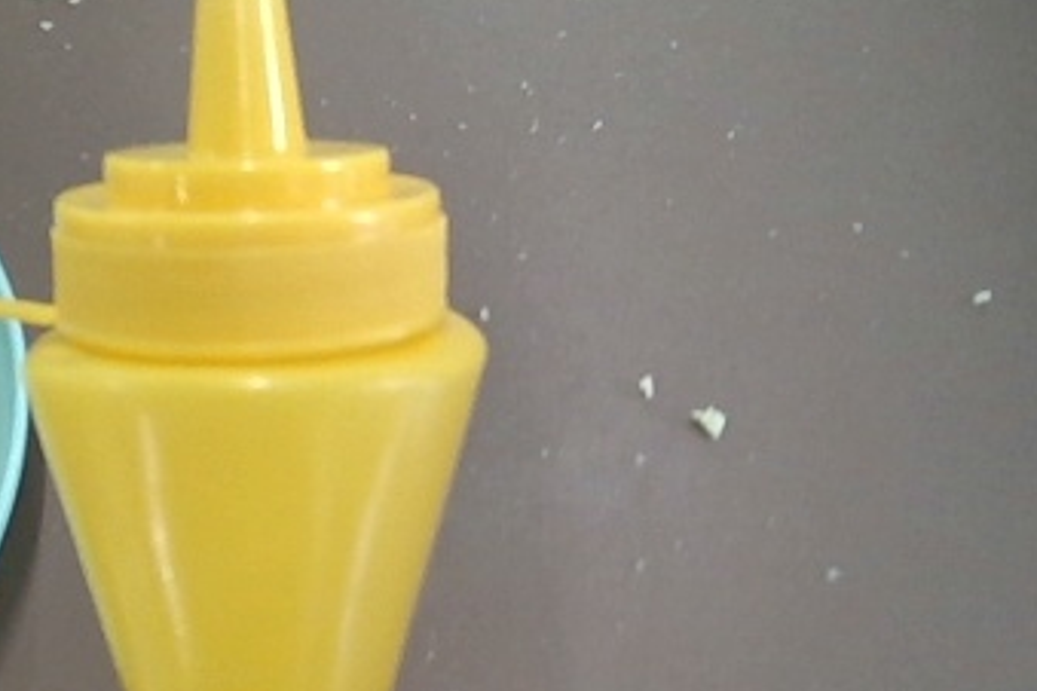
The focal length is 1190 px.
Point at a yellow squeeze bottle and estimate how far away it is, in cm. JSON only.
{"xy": [258, 368], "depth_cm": 10.1}
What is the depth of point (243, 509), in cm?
10.2
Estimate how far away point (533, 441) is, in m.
0.296
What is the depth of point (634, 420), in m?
0.295
